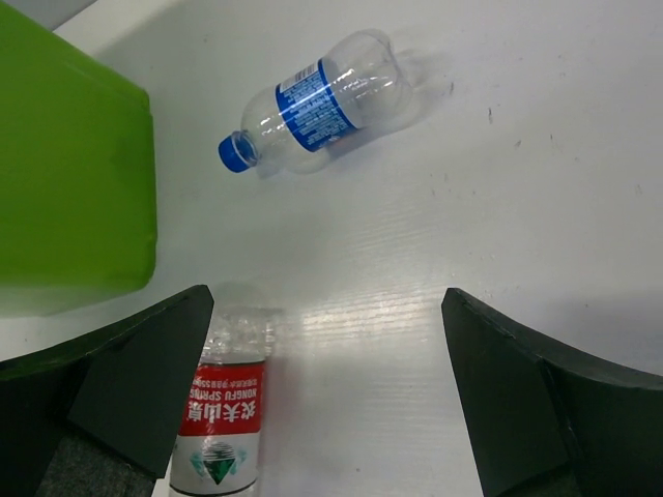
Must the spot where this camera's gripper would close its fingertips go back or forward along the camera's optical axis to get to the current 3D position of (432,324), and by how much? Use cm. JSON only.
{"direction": "forward", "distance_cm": 12.9}

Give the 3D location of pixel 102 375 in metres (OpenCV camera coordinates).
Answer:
(-0.050, 0.027, 0.084)

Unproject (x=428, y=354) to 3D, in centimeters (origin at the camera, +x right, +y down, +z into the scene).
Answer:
(6.0, 7.4, 27.6)

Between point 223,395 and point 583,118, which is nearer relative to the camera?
point 583,118

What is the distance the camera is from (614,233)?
0.780 ft

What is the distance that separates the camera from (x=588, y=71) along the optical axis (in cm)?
25.7

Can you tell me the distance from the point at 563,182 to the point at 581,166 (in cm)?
1.4

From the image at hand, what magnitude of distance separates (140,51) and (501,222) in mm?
451

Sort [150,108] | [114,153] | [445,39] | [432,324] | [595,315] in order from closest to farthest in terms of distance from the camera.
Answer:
[595,315] < [432,324] < [445,39] < [114,153] < [150,108]

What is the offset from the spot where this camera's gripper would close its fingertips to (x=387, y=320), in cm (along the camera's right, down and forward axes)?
(4.0, 3.5, 14.3)

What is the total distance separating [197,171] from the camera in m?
0.401

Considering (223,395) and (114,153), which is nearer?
(223,395)

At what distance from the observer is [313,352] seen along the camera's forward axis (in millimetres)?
315

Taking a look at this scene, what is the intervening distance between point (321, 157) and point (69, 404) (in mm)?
285

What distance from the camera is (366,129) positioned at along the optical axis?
12.71 inches

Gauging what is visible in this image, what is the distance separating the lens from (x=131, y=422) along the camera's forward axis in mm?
96

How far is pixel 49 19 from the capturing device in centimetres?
54.8

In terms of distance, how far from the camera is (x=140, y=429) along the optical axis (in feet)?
0.328

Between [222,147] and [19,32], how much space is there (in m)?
0.190

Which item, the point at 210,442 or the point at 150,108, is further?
the point at 150,108

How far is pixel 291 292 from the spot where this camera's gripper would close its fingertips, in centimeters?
18.7

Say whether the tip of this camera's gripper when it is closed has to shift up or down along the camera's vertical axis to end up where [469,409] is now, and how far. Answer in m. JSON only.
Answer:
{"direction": "down", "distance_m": 0.029}

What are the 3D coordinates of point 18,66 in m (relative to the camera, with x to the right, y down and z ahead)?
(-0.257, -0.143, 0.321)

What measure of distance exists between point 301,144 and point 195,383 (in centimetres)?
18.8

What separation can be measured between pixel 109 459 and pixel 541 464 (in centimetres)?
8.9

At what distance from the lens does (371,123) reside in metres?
0.310

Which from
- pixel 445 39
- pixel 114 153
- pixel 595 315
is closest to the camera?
pixel 595 315
